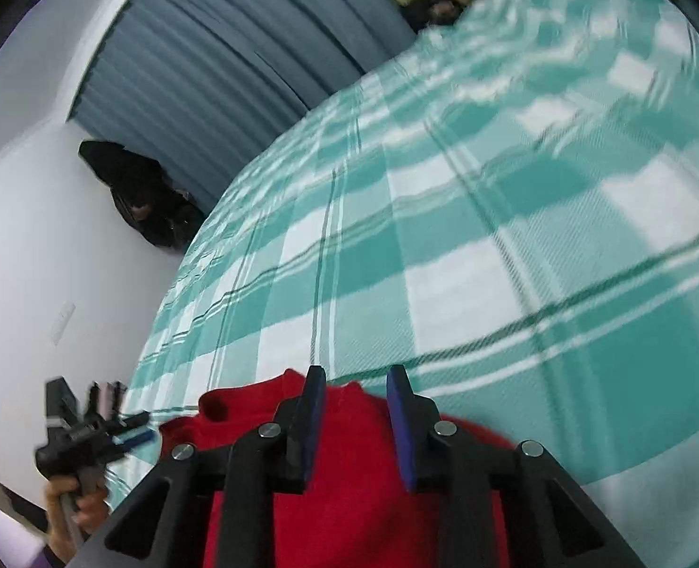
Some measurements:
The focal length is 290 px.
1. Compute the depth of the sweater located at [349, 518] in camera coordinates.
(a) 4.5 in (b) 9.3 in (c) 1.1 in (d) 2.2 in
(a)
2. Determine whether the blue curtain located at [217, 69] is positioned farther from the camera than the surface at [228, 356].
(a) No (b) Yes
(b)
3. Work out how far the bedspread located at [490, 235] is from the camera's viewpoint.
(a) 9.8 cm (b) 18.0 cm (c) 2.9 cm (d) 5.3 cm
(b)
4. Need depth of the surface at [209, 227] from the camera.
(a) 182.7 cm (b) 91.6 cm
(b)
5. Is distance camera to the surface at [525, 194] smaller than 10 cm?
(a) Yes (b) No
(b)
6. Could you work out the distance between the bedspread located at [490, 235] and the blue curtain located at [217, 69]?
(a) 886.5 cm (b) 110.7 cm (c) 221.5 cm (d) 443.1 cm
(c)
